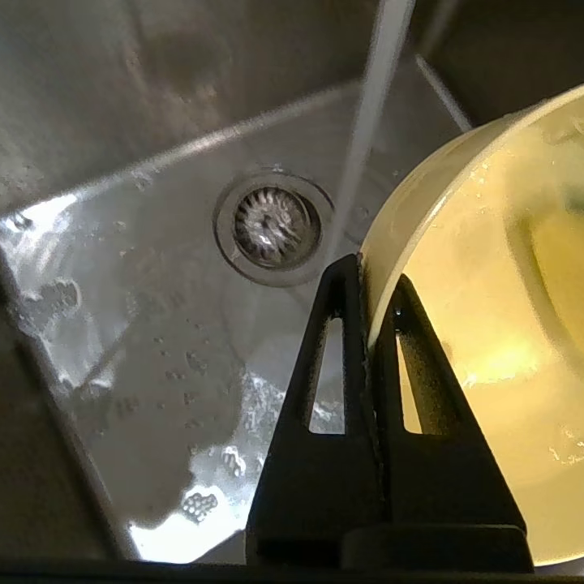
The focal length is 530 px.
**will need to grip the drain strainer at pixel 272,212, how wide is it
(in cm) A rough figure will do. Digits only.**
10

